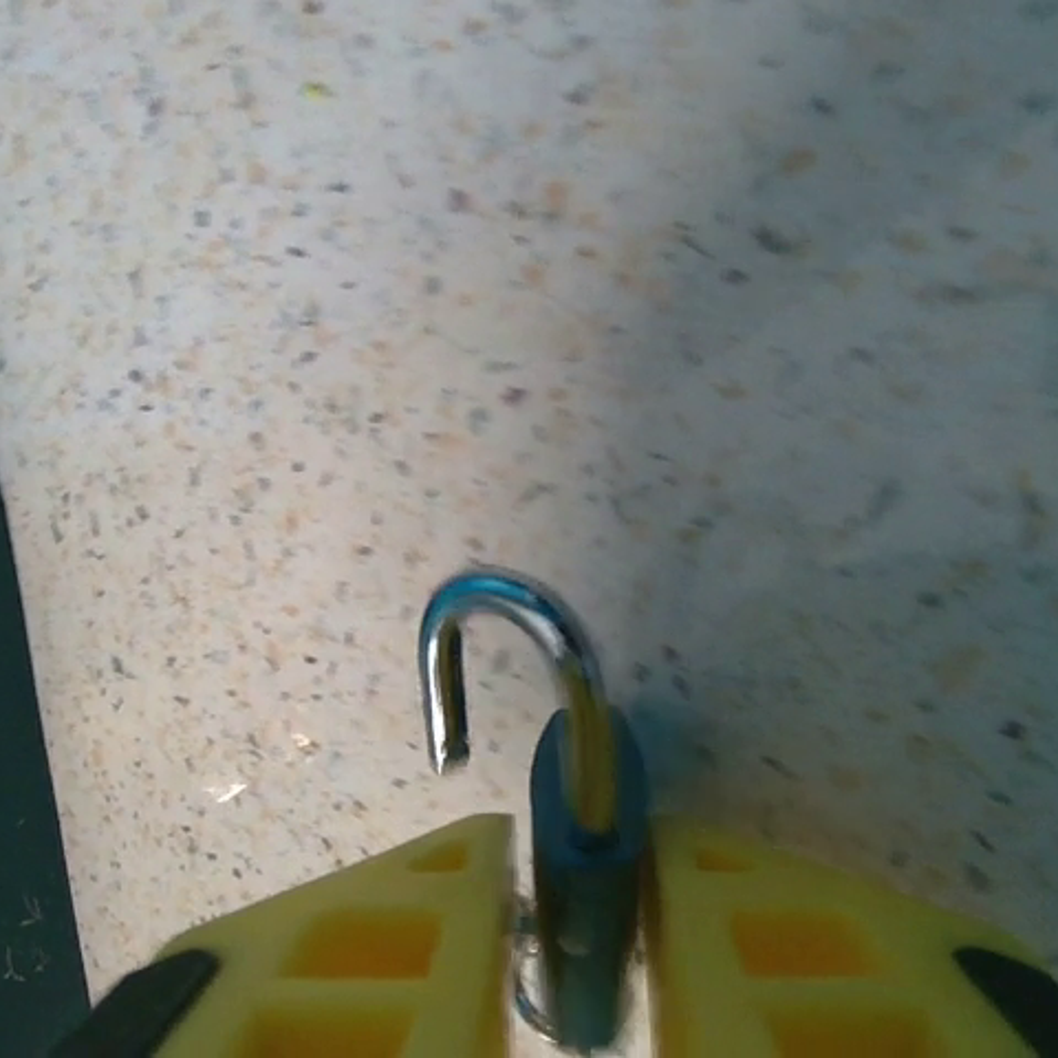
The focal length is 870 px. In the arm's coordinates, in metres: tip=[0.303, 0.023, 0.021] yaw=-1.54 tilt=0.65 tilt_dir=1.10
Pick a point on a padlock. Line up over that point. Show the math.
Padlock: at (583, 761)
Where the gripper would land: (580, 858)
Error right in the picture ~ 0.005 m
Error up in the picture ~ 0.015 m
Picture right, in the arm's axes = (cos(yaw), sin(yaw)) = (cos(-1.54), sin(-1.54)) = (0.031, -1.000)
Picture up, in the arm's axes = (-sin(yaw), cos(yaw)) = (1.000, 0.031)
Move = error right * picture right + error up * picture up = 0.005 * (0.031, -1.000) + 0.015 * (1.000, 0.031) = (0.015, -0.005) m
Goal = tip + move = (0.303, 0.023) + (0.015, -0.005) = (0.318, 0.018) m
Length of the move = sqrt(0.015**2 + (-0.005)**2) = 0.016 m
Lined up to begin with (within 0.02 m)? 0.016 < 0.02, so yes
